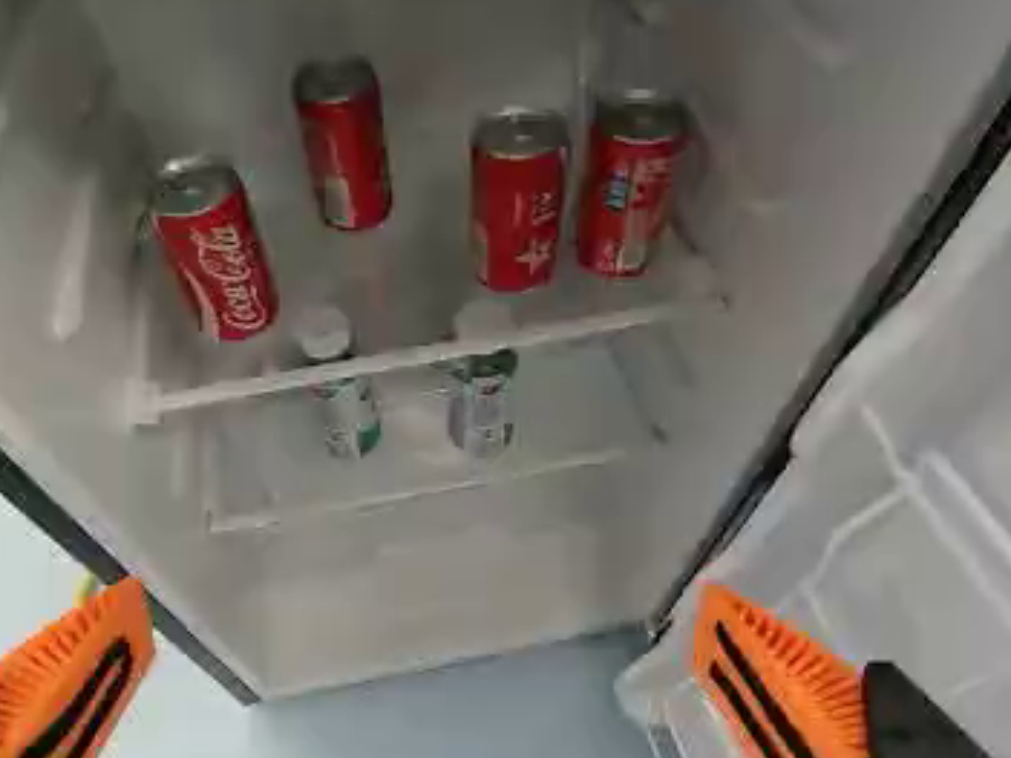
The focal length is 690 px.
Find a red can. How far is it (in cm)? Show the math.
Position in the image: (200, 214)
Endpoints: (183, 159), (242, 337)
Apparent span = sqrt((242 - 183)**2 + (337 - 159)**2) = 188 px
True span ~ 10.8 cm
Depth = focal length * true span / apparent span = 690 * 10.8 / 188 = 39.6 cm
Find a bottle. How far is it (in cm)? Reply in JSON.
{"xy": [352, 422], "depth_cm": 56.3}
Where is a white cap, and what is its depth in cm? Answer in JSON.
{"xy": [321, 330], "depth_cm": 50.4}
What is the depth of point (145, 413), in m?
0.43
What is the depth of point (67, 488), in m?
0.35
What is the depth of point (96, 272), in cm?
41.2
